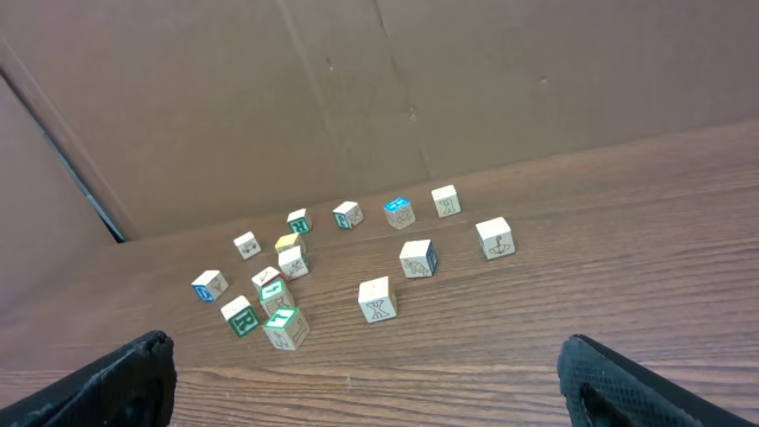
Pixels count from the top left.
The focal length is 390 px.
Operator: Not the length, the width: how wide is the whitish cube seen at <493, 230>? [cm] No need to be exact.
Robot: approximately 3 cm
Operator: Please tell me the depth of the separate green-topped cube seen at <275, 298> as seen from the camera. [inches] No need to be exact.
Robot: approximately 17 in
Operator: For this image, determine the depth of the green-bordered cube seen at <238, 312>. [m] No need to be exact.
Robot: approximately 0.43 m
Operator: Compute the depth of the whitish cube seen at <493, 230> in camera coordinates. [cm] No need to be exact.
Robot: approximately 39 cm
